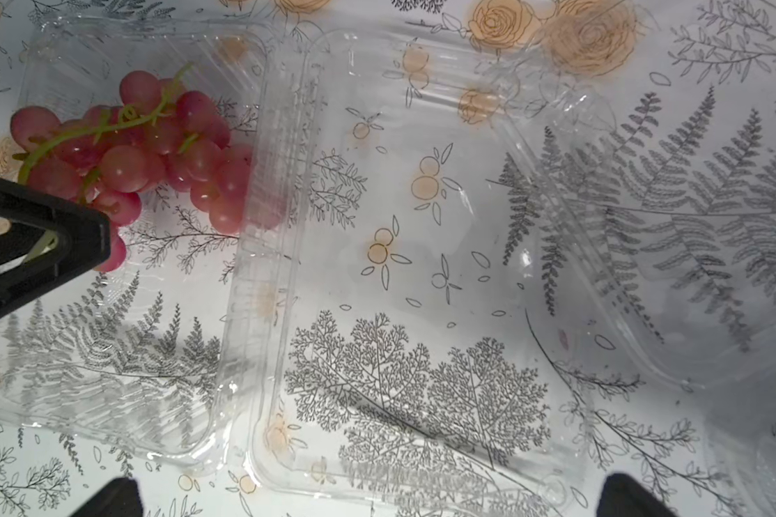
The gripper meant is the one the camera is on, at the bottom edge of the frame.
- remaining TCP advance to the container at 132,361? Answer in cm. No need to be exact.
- The container at 132,361: 13 centimetres.
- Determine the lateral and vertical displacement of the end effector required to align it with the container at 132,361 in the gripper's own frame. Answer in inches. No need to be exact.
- Move 5 inches to the left and 3 inches down.
